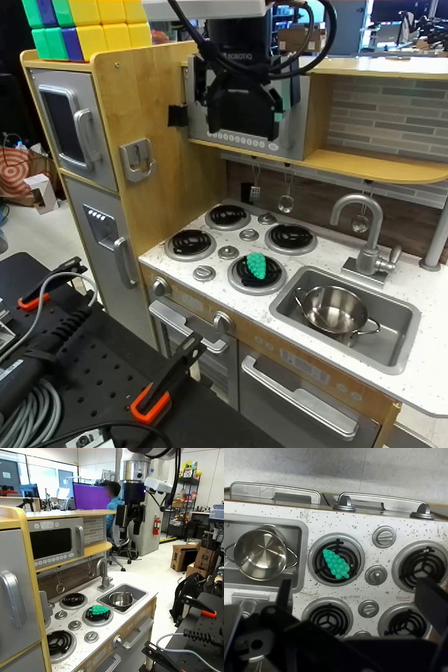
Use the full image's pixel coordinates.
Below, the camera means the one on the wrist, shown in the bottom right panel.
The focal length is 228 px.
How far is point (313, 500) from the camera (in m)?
0.61
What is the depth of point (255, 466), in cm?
101.1
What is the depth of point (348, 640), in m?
0.10
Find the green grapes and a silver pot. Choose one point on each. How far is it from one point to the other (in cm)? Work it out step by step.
Green grapes: at (336, 564), depth ≈ 49.9 cm
Silver pot: at (260, 555), depth ≈ 58.3 cm
Gap across the image ≈ 18.6 cm
Depth gap = 58.3 - 49.9 = 8.4 cm
Total distance = √(gap across the image² + depth gap²) = √(18.6² + 8.4²) = 20.4 cm
